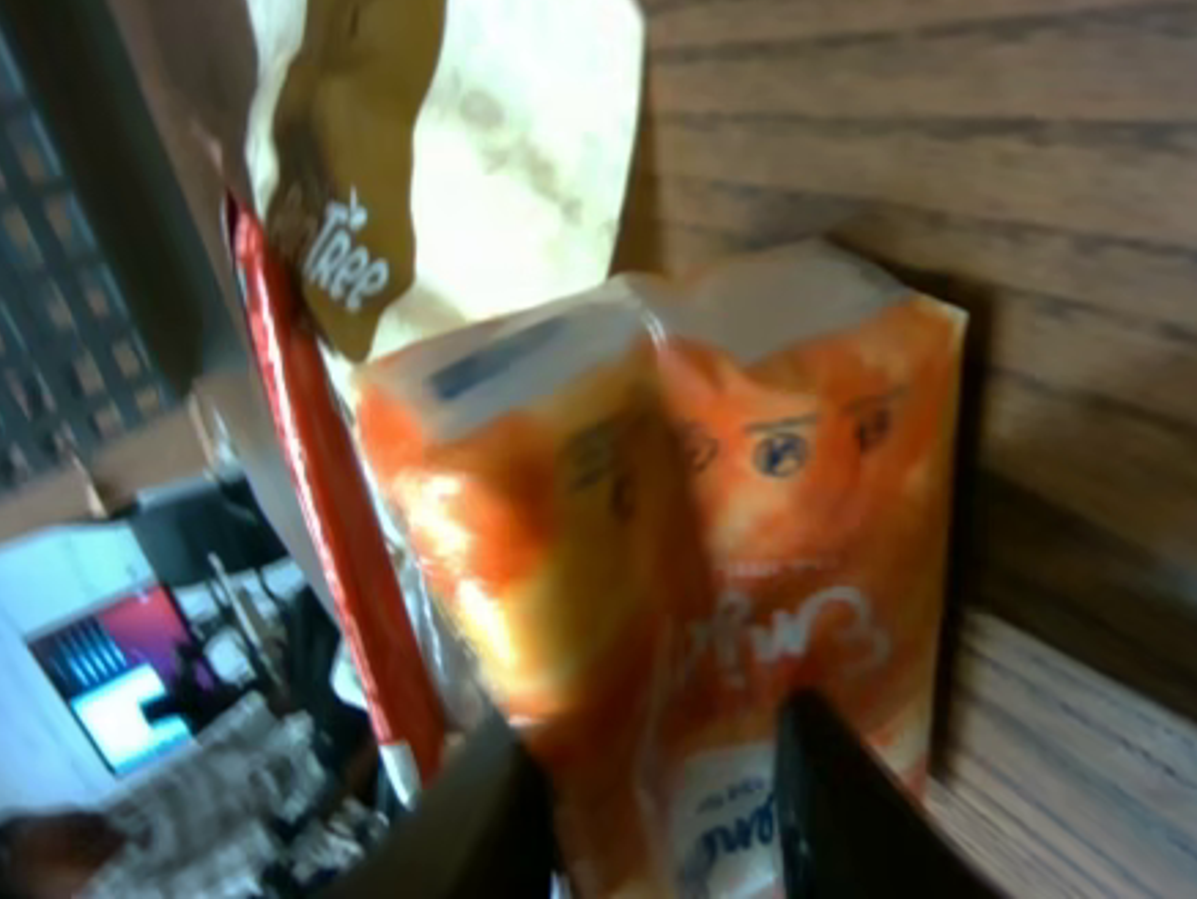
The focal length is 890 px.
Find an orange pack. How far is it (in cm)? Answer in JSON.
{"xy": [658, 450], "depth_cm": 7.3}
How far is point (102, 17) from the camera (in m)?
0.415
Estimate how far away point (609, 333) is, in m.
0.077
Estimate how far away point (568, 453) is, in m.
0.067
